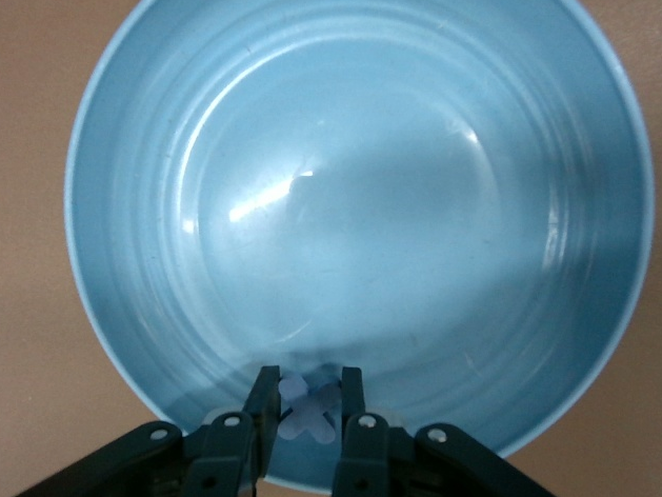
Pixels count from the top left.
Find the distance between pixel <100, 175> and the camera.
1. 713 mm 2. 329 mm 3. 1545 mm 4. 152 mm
4
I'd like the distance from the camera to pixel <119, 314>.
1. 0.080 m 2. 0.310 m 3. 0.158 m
3
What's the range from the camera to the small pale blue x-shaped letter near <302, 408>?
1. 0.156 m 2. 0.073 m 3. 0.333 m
1
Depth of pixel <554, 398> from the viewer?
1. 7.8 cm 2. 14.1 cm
2
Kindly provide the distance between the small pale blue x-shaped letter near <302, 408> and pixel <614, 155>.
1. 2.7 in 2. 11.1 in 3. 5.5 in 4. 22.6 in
3
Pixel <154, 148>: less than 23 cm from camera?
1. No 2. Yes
2
